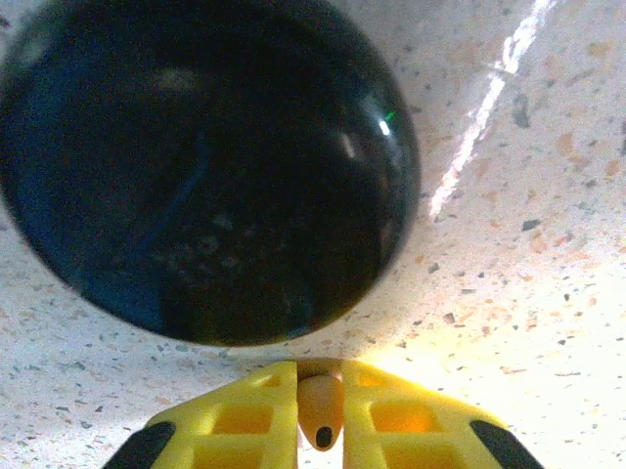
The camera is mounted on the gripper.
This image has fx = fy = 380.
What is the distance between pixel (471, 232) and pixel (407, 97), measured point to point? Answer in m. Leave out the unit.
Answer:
0.027
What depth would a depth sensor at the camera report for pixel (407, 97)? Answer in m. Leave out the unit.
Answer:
0.052
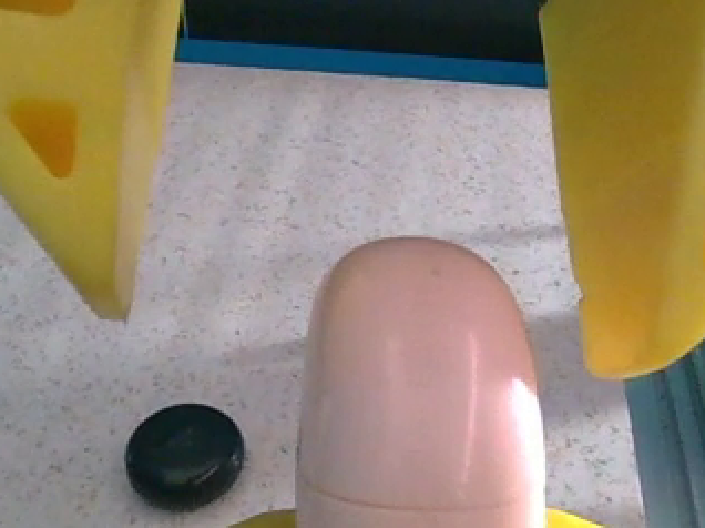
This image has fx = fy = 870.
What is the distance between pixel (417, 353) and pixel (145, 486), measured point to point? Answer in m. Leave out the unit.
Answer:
0.315
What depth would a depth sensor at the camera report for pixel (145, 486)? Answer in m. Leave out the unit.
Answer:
0.357
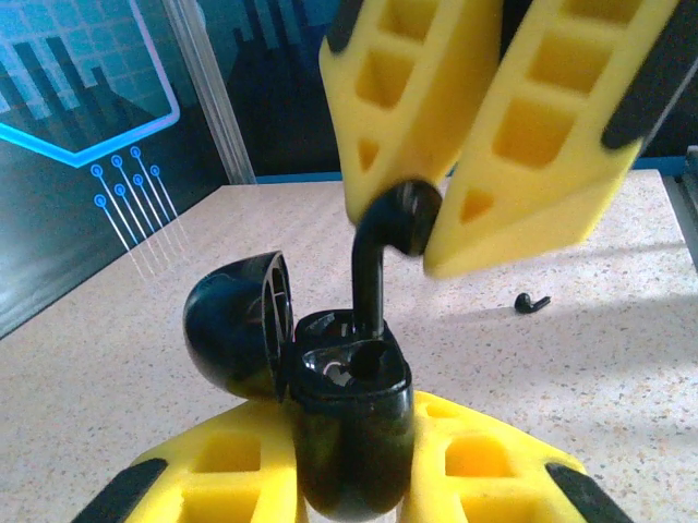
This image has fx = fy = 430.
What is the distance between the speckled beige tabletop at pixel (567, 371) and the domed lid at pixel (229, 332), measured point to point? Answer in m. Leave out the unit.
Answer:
0.301
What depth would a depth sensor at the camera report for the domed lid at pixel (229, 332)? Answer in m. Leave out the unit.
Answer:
0.062
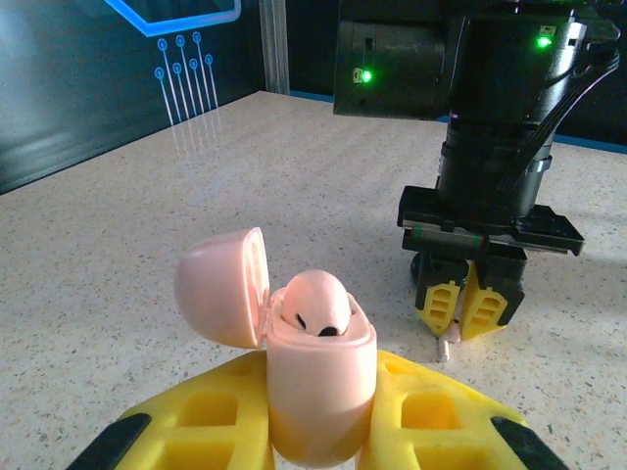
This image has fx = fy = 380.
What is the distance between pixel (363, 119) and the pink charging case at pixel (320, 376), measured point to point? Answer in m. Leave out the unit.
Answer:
0.641
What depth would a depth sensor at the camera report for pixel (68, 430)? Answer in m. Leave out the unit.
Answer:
0.230
